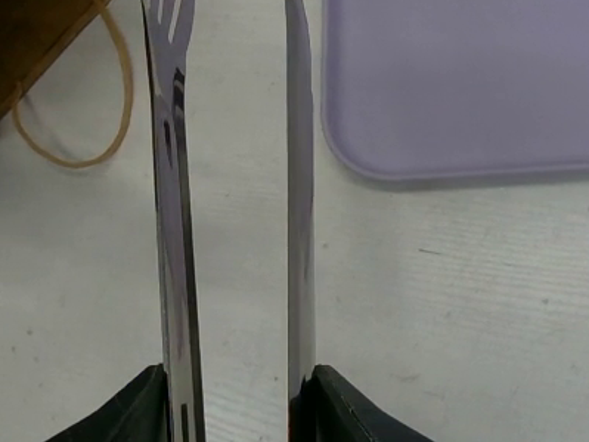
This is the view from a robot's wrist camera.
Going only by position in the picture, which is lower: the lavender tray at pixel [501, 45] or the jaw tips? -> The jaw tips.
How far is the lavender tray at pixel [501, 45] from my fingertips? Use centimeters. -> 20.1 cm.
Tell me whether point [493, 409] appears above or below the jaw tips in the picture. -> Below.
